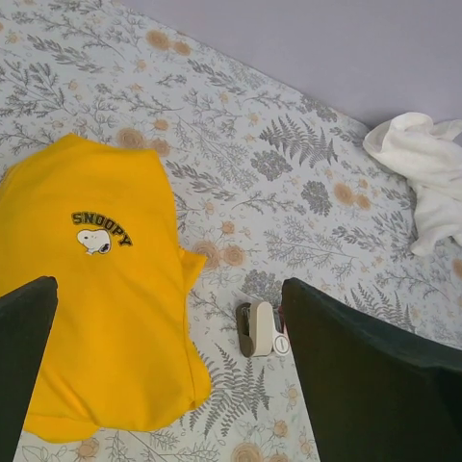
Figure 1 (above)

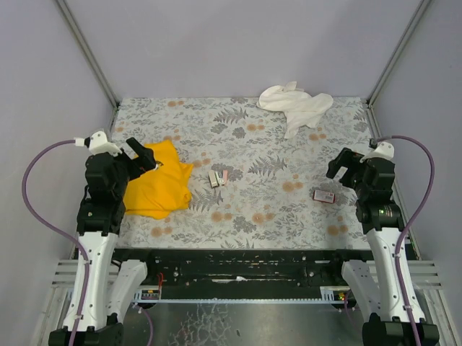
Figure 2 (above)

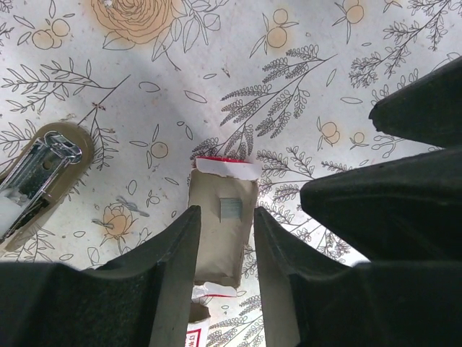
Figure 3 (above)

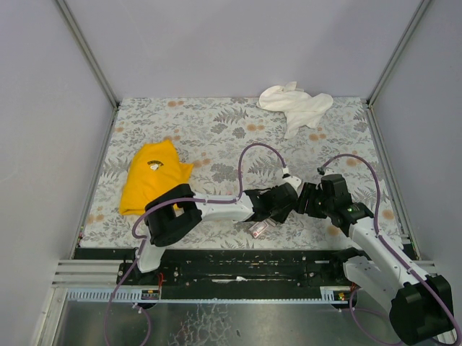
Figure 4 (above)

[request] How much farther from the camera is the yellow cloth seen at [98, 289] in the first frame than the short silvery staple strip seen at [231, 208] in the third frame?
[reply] 0.183 m
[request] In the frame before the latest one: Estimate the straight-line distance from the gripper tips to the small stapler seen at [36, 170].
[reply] 0.093 m
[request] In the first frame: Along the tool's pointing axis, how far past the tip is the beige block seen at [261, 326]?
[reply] 0.112 m
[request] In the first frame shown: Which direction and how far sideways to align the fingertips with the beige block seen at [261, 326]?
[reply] 0.101 m right
